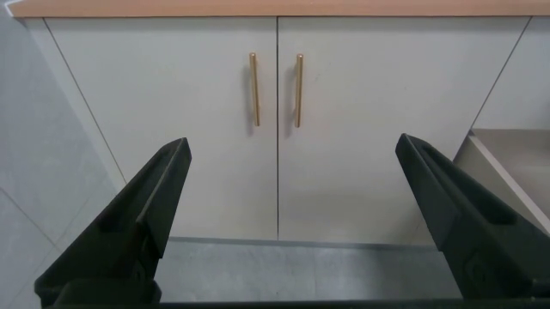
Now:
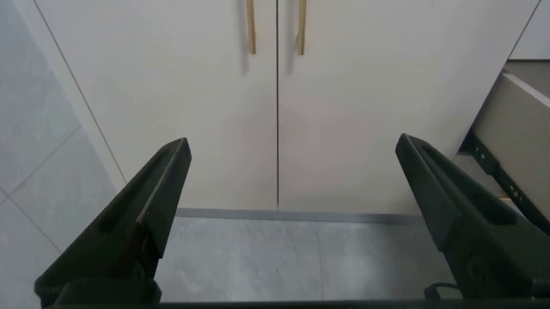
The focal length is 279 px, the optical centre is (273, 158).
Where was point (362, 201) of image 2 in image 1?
[352, 232]
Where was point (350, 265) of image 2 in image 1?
[342, 289]
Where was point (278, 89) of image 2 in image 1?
[278, 148]
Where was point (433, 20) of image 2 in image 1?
[407, 100]
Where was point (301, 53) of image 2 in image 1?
[297, 125]
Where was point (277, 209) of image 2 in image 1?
[277, 237]
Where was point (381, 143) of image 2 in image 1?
[368, 189]
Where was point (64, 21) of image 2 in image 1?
[98, 96]
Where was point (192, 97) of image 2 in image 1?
[204, 153]
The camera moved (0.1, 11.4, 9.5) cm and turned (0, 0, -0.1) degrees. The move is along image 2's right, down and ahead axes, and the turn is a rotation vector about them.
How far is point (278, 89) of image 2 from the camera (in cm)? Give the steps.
In image 1: (278, 148)
Lens distortion: small
With the camera's turn undone = (278, 148) rotated by (0, 0, 0.1) degrees = (278, 148)
Shift in y = 148 - 89 = 59 px
Pixels from centre = 148 - 158 = -10 px
Depth = (focal length × move down - pixels from centre × move ahead) / shift = (279 × 11.4 - (-10) × 9.5) / 59 = (3180.6 - (-95)) / 59 = 3275.6 / 59 = 55.5 cm
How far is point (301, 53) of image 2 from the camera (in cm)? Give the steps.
In image 1: (297, 125)
Lens distortion: small
With the camera's turn undone = (297, 125) rotated by (0, 0, 0.1) degrees = (297, 125)
Shift in y = 125 - 53 = 72 px
Pixels from centre = 125 - 158 = -33 px
Depth = (focal length × move down - pixels from centre × move ahead) / shift = (279 × 11.4 - (-33) × 9.5) / 72 = (3180.6 - (-313.5)) / 72 = 3494.1 / 72 = 48.5 cm
